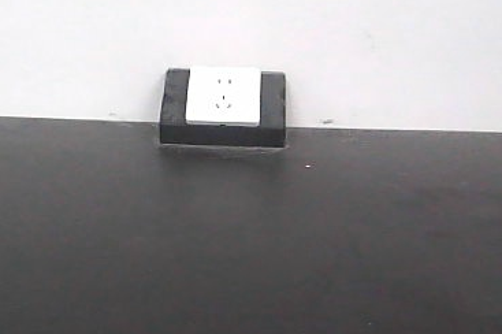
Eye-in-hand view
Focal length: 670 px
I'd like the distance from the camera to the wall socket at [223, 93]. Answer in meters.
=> 0.795 m
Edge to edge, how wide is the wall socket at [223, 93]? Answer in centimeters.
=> 8.7 cm
